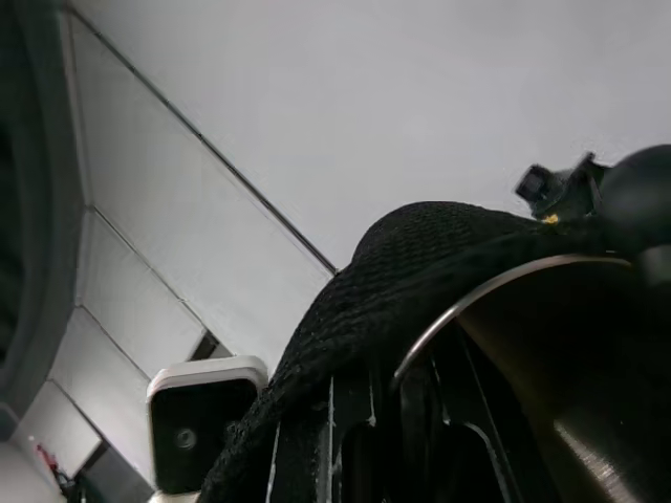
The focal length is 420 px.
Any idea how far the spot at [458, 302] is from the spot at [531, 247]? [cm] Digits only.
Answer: 1.5
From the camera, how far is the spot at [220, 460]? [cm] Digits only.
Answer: 7.0
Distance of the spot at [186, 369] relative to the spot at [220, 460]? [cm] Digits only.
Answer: 10.6
